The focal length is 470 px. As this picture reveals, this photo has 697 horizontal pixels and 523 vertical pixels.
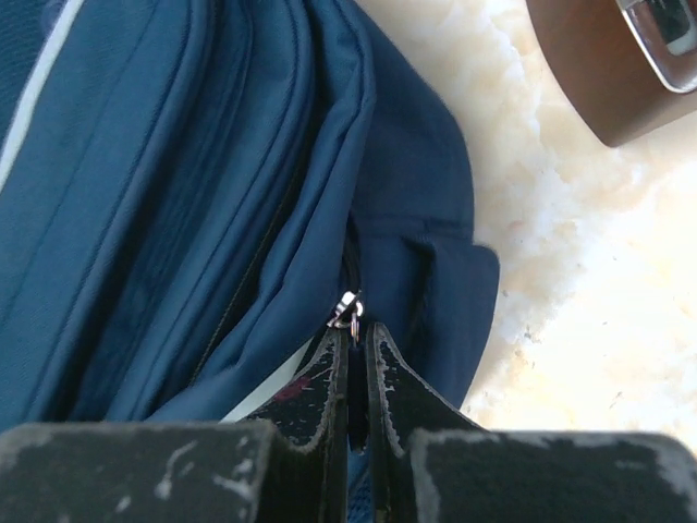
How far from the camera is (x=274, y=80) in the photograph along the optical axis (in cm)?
14.0

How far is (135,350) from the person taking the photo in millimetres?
144

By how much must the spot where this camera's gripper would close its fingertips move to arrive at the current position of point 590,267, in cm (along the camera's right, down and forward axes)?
(10.3, -1.9, 5.3)

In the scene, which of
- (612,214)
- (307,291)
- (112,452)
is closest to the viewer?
(112,452)

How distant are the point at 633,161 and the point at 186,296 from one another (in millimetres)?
183

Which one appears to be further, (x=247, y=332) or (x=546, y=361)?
(x=546, y=361)

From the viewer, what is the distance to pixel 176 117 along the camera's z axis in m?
0.132

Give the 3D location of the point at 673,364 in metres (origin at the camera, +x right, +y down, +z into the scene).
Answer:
(0.144, 0.045, 0.198)

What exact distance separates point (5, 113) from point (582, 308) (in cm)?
26.8

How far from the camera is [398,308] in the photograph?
0.157m

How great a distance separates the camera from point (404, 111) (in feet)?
0.508

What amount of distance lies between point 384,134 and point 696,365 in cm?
17.1

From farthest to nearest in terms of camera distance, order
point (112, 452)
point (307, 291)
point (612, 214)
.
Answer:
point (612, 214), point (307, 291), point (112, 452)

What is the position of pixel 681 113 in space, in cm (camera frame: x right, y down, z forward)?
(12.3, -5.5, 16.6)

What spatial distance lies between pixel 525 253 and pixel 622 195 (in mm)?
47

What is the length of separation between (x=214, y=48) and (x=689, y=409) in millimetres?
237

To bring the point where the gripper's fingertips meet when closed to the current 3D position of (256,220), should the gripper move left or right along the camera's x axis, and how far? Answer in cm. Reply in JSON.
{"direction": "left", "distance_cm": 3.1}

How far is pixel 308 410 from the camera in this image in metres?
0.080

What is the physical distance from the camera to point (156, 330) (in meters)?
0.142

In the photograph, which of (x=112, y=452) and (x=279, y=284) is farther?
(x=279, y=284)

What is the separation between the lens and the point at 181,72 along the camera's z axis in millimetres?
131

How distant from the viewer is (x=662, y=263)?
19.3cm

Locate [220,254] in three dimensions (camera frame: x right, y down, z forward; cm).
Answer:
(-3.6, -0.2, 13.6)

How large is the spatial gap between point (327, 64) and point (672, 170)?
14.9 cm

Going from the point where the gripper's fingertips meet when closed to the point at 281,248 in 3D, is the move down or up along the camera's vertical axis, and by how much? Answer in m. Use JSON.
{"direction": "up", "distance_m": 0.025}

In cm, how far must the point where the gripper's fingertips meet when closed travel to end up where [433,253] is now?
3.6

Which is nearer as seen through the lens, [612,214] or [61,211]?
[61,211]
